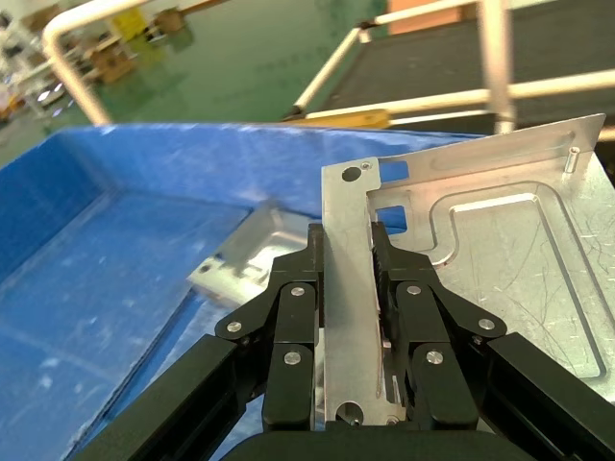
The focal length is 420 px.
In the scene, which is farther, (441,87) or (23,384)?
(441,87)

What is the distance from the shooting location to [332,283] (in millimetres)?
148

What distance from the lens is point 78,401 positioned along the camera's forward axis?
30.6 cm

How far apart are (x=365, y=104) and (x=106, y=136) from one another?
895mm

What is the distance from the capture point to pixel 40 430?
0.296 m

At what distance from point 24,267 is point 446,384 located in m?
0.497

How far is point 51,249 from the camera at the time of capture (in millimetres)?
468

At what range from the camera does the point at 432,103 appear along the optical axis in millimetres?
1014

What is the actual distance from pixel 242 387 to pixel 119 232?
0.398m

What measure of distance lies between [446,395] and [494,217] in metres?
0.126

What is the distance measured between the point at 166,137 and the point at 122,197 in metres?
0.126

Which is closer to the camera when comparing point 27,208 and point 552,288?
point 552,288

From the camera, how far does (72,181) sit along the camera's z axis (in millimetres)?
513

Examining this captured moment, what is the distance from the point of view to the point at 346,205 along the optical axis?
0.174 metres

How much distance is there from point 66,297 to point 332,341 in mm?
354

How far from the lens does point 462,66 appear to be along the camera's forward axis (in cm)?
120.1

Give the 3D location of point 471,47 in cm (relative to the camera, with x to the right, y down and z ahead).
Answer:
(51.3, -57.3, 128.8)

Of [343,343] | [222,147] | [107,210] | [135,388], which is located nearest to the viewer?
[343,343]

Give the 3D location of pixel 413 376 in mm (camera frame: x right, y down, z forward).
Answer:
(23, 32, 89)

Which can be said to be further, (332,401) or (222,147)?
(222,147)

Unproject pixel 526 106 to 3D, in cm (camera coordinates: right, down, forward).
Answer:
(47.8, -27.2, 89.4)

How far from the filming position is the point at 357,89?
1338 mm

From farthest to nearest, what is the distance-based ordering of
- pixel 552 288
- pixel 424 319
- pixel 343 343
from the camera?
1. pixel 552 288
2. pixel 343 343
3. pixel 424 319
